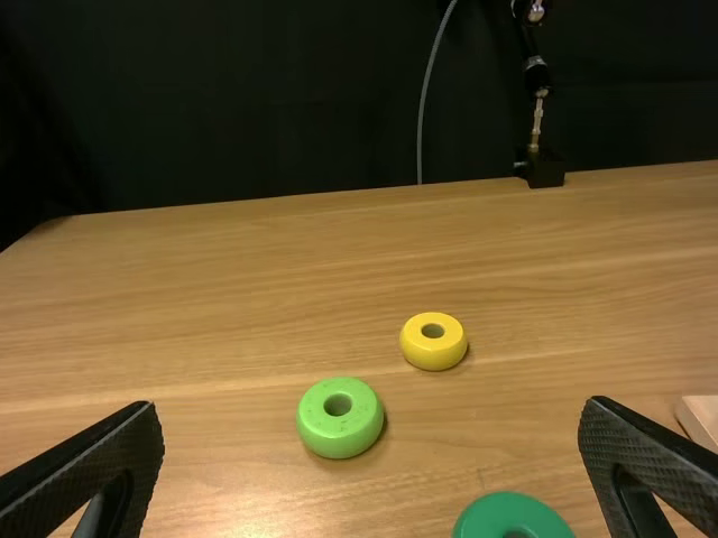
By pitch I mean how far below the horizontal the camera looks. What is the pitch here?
Around 32 degrees.

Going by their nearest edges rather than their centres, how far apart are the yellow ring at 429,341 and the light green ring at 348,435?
Around 1.8 inches.

